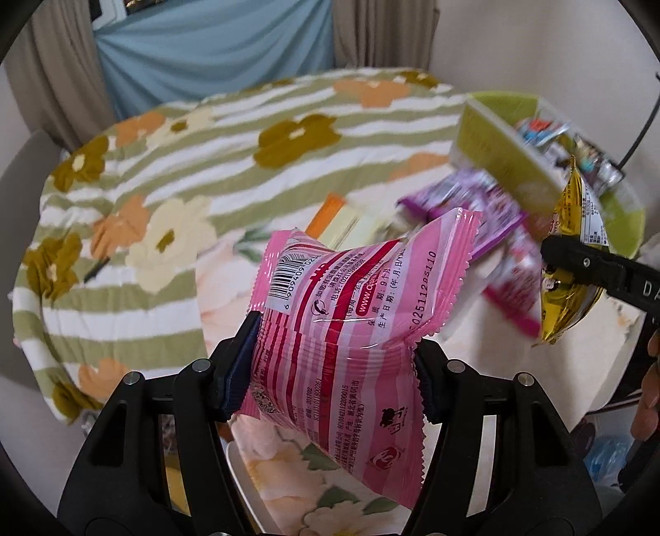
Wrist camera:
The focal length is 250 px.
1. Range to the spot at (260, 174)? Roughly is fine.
The spot at (260, 174) sits about 62 cm away.
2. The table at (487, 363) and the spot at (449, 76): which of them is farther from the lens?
The more distant is the spot at (449, 76).
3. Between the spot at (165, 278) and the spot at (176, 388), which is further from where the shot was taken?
I think the spot at (165, 278).
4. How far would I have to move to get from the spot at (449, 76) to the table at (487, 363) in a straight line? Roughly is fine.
About 143 cm apart.
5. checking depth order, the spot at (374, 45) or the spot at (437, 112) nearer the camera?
That would be the spot at (437, 112).
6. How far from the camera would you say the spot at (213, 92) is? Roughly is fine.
It's 107 cm away.
